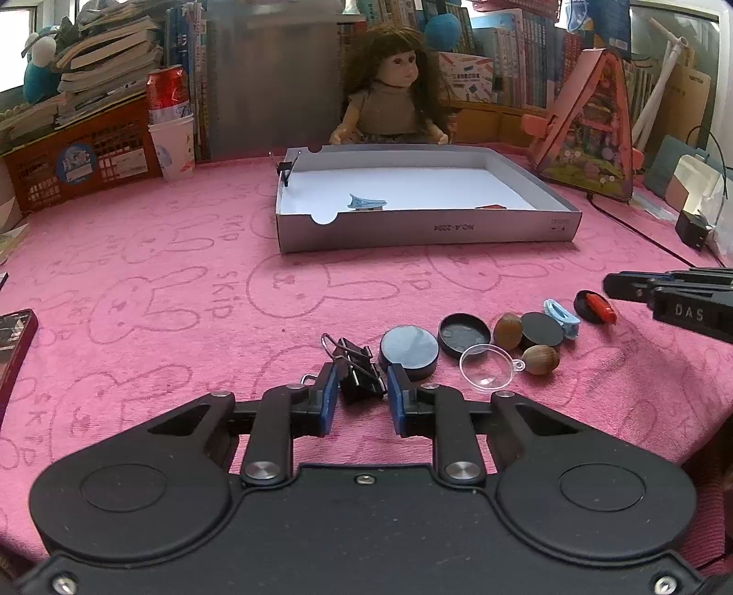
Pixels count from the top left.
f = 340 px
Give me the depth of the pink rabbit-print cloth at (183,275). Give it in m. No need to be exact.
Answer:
0.25 m.
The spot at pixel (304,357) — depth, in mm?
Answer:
192 mm.
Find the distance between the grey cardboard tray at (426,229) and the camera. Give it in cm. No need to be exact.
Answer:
28 cm.
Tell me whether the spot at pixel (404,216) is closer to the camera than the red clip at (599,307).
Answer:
No.
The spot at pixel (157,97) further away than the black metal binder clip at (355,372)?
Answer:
Yes.
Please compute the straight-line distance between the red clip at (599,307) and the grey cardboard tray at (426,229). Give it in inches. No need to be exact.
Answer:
6 in.
